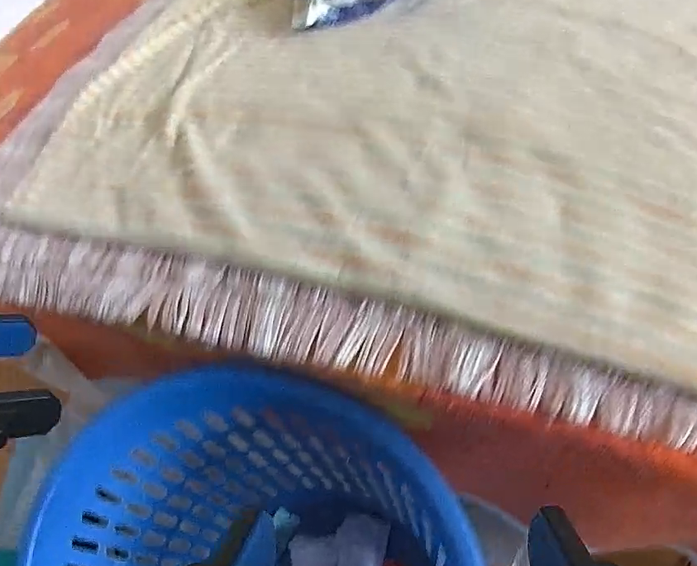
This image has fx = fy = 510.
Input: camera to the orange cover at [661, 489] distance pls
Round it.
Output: Roughly 0.15 m from the viewpoint.
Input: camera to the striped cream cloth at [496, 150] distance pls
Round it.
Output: Roughly 0.21 m from the viewpoint.
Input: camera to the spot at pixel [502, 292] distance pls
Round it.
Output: Roughly 0.18 m from the viewpoint.
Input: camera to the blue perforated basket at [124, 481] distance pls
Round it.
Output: Roughly 0.27 m from the viewpoint.
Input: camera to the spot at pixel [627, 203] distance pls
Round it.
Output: Roughly 0.19 m from the viewpoint.
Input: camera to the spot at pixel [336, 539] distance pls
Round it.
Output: Roughly 0.38 m from the viewpoint.
